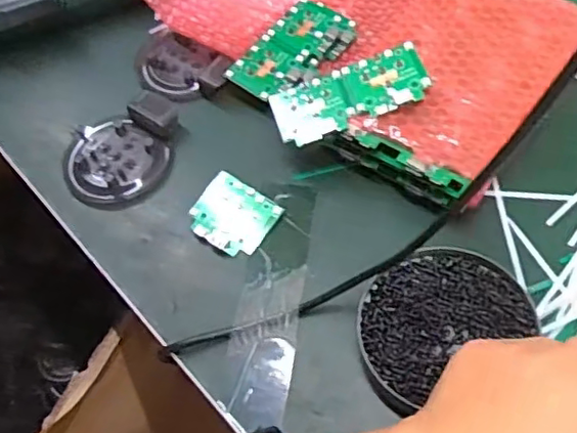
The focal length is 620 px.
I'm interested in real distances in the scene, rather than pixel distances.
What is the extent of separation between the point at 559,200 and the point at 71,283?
2.752 feet

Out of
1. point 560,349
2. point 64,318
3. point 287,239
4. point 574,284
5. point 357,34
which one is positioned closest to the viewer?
point 560,349

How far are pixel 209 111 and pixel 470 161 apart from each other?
21.6cm

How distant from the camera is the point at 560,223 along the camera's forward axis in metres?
0.450

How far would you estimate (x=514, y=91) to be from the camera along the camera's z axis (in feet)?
1.517

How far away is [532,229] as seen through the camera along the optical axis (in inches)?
17.70

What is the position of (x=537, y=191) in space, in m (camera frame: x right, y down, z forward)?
(0.188, -0.019, 0.468)

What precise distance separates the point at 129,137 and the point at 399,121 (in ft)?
0.741

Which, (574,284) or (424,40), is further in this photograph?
(424,40)

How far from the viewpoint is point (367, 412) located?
39.5 cm

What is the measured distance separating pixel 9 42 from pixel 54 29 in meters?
0.042

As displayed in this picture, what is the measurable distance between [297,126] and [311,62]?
0.096 meters

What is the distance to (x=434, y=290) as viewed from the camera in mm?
413

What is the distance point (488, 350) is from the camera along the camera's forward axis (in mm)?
331

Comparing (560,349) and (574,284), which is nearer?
(560,349)

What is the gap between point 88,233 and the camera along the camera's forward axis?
48.4cm

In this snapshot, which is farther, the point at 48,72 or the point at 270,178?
the point at 48,72

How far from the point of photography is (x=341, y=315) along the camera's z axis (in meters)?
0.425

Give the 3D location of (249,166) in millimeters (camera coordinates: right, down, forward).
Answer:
(-32, -40, 502)

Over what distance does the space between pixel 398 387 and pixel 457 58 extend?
257mm

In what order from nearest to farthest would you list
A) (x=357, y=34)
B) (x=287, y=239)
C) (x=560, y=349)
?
(x=560, y=349)
(x=287, y=239)
(x=357, y=34)

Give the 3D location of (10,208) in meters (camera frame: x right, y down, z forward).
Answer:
(-0.481, -0.014, 1.085)

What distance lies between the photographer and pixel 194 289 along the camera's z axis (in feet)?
1.481
